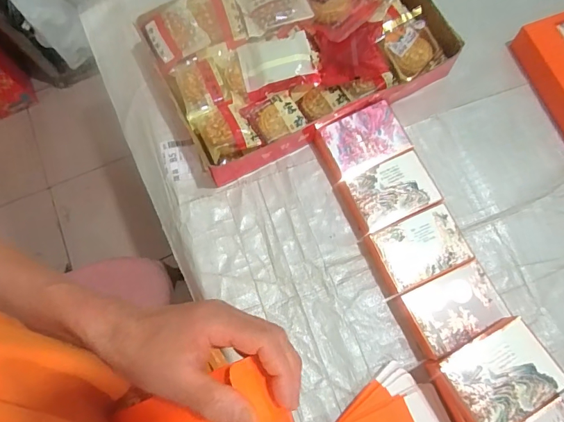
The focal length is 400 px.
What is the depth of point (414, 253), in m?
0.60
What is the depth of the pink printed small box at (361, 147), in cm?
68.3
